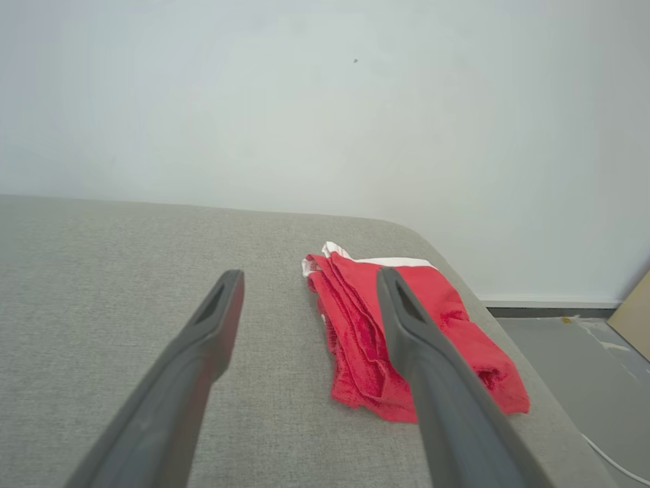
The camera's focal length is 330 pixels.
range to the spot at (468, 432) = 5.8 cm
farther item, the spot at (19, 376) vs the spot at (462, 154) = The spot at (462, 154)
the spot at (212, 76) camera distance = 50.5 cm
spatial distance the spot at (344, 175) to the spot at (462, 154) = 22.0 cm
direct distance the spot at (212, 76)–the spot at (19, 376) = 45.8 cm
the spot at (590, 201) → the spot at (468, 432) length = 85.8 cm
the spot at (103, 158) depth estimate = 53.6 cm
